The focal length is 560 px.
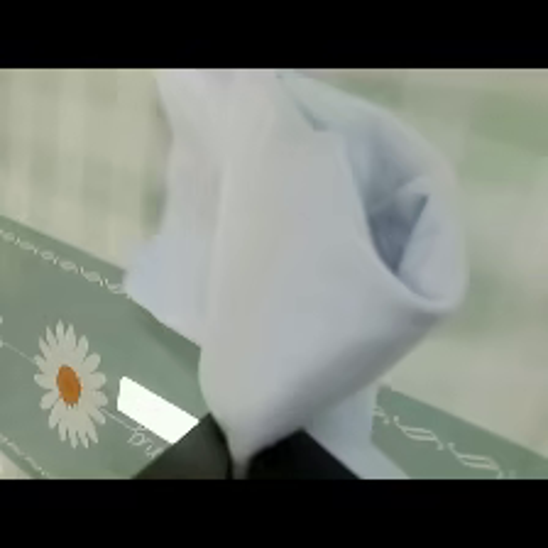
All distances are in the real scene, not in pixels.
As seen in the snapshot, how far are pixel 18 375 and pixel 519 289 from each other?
52.8 cm

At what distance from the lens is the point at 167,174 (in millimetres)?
430

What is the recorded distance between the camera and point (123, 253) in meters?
0.479

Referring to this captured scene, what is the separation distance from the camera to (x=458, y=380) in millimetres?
307

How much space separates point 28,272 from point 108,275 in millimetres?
137

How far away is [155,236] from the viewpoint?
452 millimetres

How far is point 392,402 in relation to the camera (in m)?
0.334

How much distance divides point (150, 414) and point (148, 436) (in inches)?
0.85

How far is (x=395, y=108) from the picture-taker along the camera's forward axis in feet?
0.978

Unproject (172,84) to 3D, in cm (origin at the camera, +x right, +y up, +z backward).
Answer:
(-4.8, 16.1, -41.1)

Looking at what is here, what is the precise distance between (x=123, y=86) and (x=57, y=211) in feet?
0.491

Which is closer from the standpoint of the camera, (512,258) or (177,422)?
(512,258)

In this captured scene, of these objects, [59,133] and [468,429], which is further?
[59,133]

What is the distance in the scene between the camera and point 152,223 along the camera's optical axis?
0.449m

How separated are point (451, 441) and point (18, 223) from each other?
0.469 m

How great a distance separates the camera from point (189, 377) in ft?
1.473

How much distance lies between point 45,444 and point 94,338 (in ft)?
0.541

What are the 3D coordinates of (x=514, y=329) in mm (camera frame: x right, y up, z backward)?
(140, -12, -283)

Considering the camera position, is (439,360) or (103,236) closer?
(439,360)

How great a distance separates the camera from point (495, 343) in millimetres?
291

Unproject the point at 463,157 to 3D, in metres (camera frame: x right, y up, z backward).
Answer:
(0.112, 0.073, -0.280)
